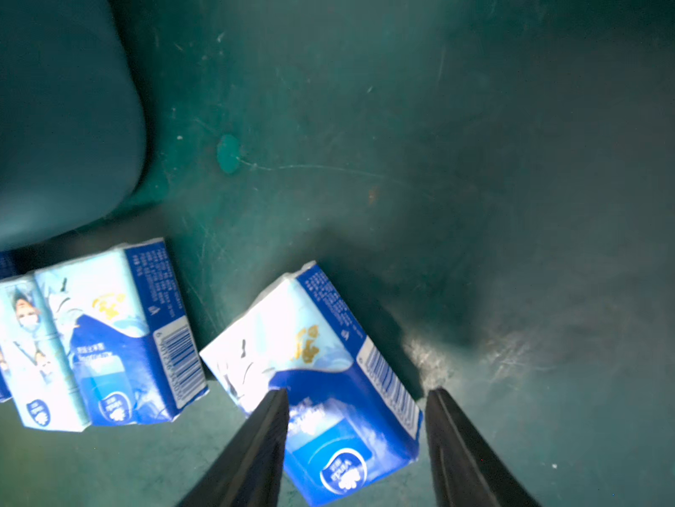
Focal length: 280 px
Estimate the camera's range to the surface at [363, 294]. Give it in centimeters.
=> About 12 cm.
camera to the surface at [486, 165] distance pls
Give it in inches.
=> About 4 in.
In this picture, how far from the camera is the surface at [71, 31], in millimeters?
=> About 95 mm.
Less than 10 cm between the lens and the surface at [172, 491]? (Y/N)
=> N.
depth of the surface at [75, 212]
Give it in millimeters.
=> About 113 mm.
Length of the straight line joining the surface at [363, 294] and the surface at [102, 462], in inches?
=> About 8 in.
